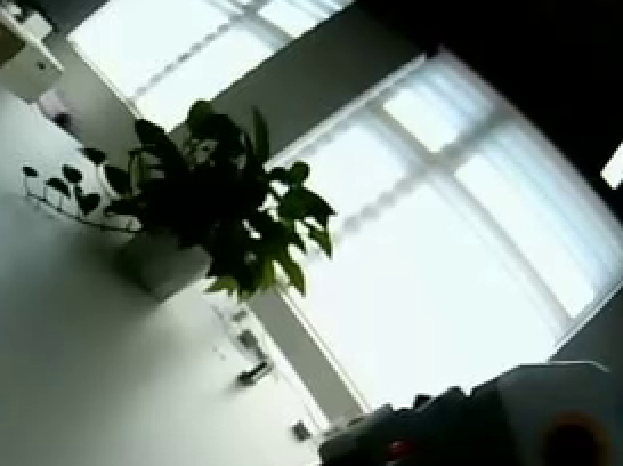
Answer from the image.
depth reading for the spot at pixel 402,83: 3.0 m
camera proximity the spot at pixel 409,270 vs the spot at pixel 117,124: The spot at pixel 409,270
the spot at pixel 423,186 vs the spot at pixel 245,311 nearer: The spot at pixel 245,311
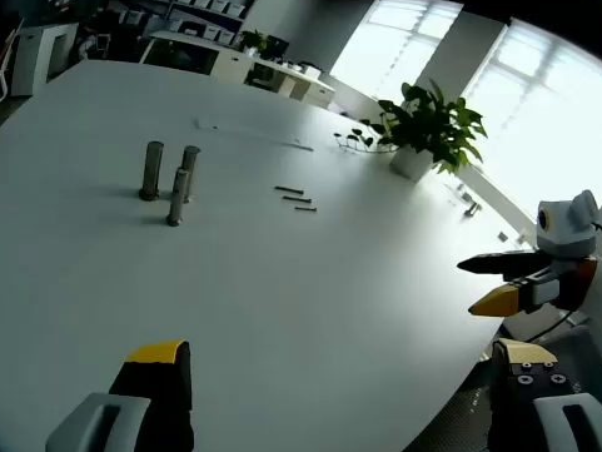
depth reading for the spot at pixel 316,103: 3.2 m
camera proximity the spot at pixel 170,44 vs the spot at pixel 423,341: The spot at pixel 423,341
the spot at pixel 474,179 vs the spot at pixel 260,213 nearer: The spot at pixel 260,213
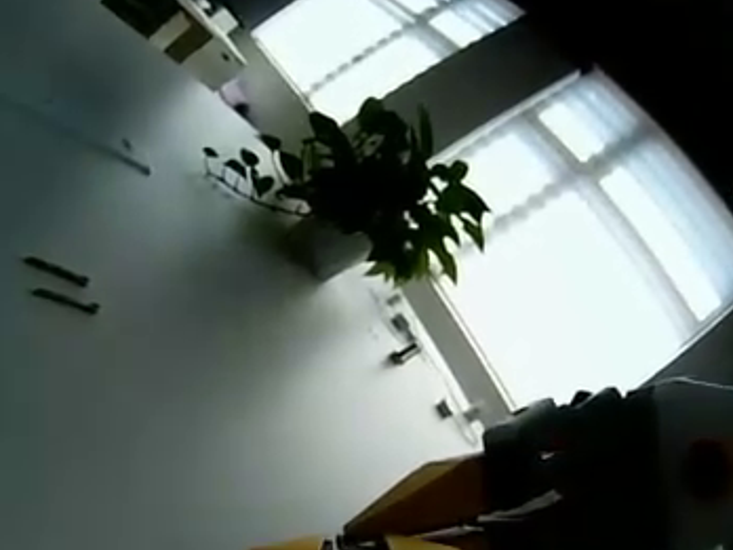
depth reading for the spot at pixel 258,489: 0.3 m
camera proximity the spot at pixel 694,323 vs the spot at pixel 1,209: The spot at pixel 1,209
the spot at pixel 373,60 vs the spot at pixel 218,53 nearer: The spot at pixel 218,53
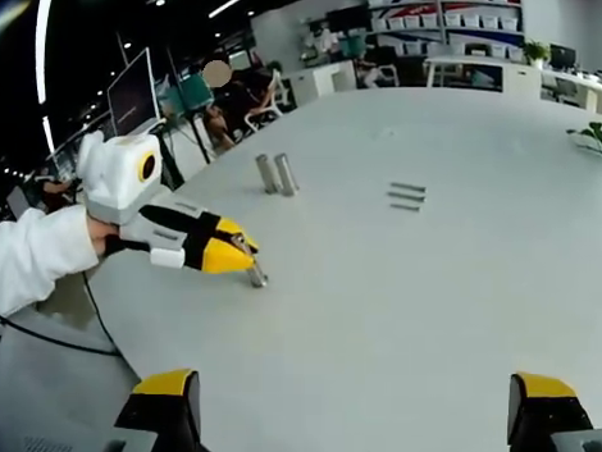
depth reading for the spot at pixel 509,288: 0.2 m
camera proximity the spot at pixel 299,266 vs the spot at pixel 242,67: The spot at pixel 299,266
the spot at pixel 340,325 vs the spot at pixel 352,28 nearer: The spot at pixel 340,325
